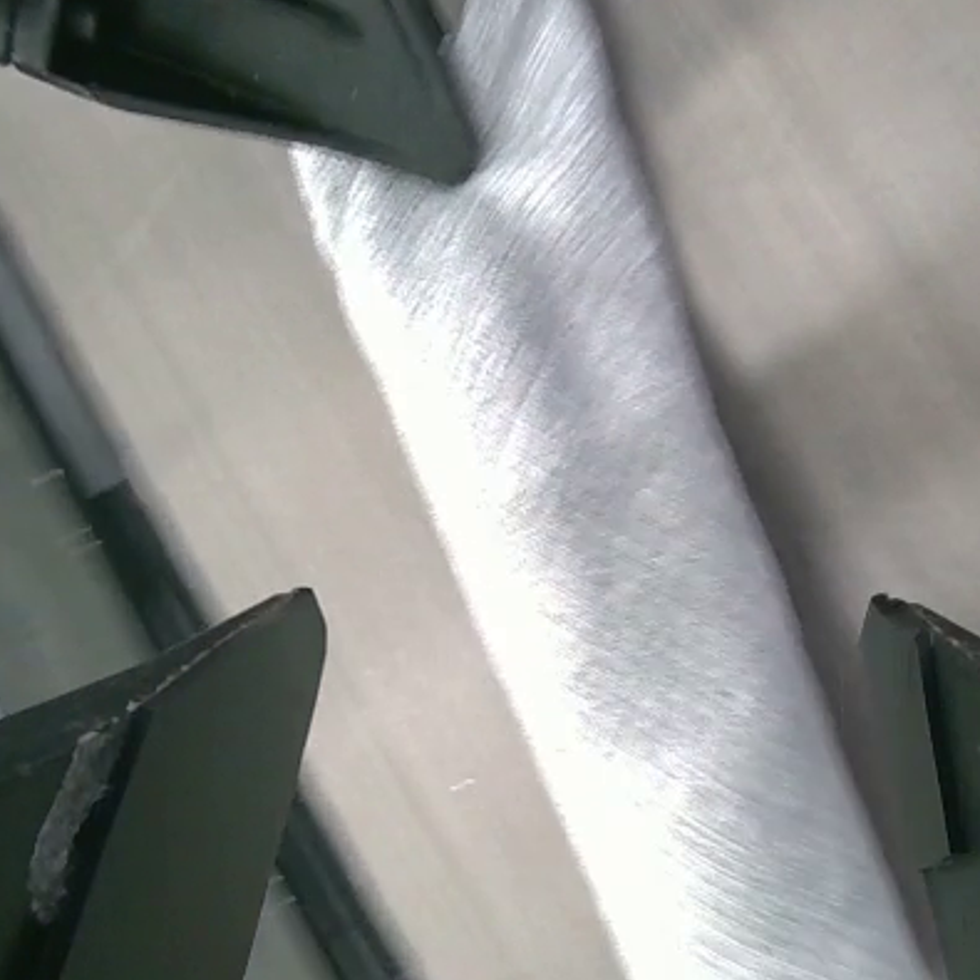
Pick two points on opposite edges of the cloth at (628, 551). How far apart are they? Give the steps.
True size ≈ 6.6 cm
Endpoints: (470, 609), (750, 508)
Apparent size = √((750 - 470)² + (609 - 508)²) = 298 px
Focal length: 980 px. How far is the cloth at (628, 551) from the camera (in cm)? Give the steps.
Depth = focal length × true size / apparent size = 980 × 6.6 / 298 = 21.7 cm
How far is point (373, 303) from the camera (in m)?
0.213
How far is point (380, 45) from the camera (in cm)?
18.0
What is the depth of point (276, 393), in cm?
27.4
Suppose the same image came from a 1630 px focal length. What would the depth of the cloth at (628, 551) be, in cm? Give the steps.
Depth = focal length × true size / apparent size = 1630 × 6.6 / 298 = 36.1 cm
